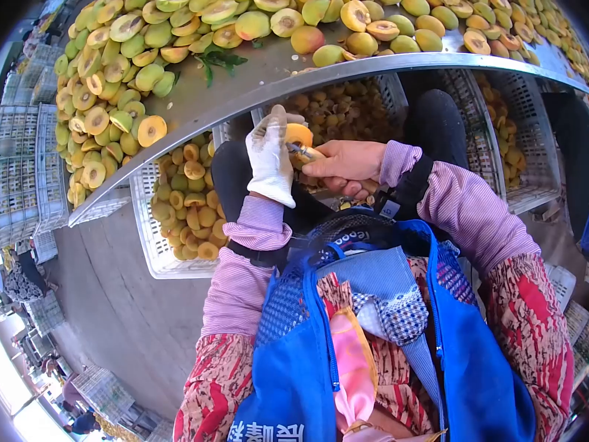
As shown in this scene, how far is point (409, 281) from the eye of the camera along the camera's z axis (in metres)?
0.175

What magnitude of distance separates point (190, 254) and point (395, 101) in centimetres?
75.8

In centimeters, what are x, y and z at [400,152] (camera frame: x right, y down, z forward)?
(12.3, -8.0, 23.3)

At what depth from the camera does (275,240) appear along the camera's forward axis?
0.960 ft

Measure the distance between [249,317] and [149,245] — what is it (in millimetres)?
558

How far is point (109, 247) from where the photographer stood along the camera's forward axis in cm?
103.0

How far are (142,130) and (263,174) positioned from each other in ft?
0.986

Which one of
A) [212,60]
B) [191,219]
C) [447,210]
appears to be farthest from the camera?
[191,219]

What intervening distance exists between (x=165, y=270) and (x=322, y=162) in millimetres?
657

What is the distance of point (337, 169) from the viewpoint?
267 mm

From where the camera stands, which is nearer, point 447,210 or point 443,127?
point 447,210

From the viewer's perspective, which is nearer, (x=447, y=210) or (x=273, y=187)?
(x=447, y=210)

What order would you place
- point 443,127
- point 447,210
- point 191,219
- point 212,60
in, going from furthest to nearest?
point 191,219
point 212,60
point 443,127
point 447,210

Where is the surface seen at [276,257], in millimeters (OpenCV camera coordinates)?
(-24, 50, 308)

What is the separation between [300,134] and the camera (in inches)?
11.59

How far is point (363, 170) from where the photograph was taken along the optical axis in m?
0.259

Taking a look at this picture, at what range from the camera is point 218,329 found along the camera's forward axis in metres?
0.244

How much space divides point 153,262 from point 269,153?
2.008 ft

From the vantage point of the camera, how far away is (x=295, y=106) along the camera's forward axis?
1.684 ft

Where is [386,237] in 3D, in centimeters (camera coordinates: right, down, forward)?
(13.3, 2.4, 30.9)

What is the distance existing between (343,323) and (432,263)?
0.091 m

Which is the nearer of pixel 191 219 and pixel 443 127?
pixel 443 127

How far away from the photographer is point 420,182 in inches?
9.18
